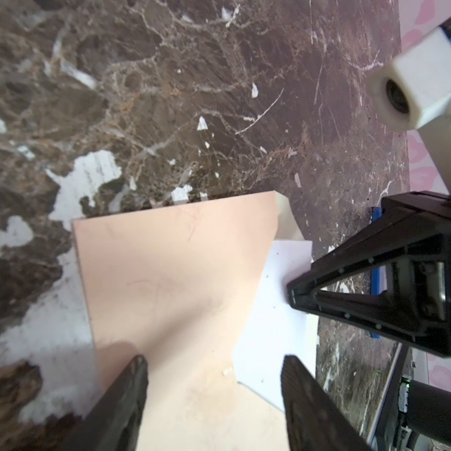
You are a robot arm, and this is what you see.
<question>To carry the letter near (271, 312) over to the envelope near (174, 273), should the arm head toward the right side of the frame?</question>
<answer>no</answer>
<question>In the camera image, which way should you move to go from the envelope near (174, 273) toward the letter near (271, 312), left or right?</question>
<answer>right</answer>
